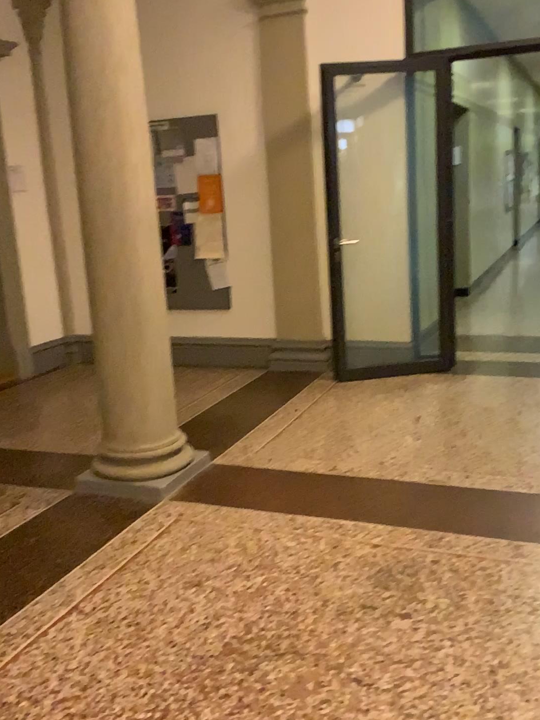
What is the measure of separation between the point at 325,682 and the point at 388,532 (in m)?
1.10

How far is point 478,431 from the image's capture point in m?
4.66

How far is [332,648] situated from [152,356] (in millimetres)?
1903

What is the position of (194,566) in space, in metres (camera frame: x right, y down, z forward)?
(-0.31, 0.83, 3.23)

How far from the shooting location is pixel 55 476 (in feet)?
14.4

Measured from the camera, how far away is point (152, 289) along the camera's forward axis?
13.1 feet

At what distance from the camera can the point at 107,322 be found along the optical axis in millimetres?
3925

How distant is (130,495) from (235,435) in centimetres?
99

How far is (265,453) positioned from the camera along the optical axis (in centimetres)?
445

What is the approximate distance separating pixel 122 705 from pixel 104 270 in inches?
83.6

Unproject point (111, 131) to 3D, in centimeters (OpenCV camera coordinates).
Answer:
(-75, -108, 372)

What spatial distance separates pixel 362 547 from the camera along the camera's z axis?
3.34 metres

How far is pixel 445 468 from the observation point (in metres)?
4.14

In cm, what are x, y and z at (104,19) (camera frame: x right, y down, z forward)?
(-77, -158, 363)

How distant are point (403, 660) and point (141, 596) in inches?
40.2

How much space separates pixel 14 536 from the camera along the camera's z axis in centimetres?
363

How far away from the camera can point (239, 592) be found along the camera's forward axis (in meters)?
3.01
